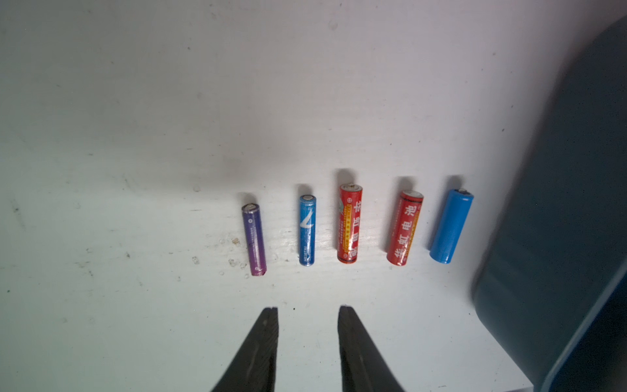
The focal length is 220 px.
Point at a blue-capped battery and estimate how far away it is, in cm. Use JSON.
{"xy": [460, 198], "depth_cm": 14.0}
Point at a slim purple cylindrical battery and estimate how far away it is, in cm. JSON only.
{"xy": [251, 214], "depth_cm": 12.2}
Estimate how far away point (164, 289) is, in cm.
14.0
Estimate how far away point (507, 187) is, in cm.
15.7
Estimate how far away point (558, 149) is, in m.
0.13
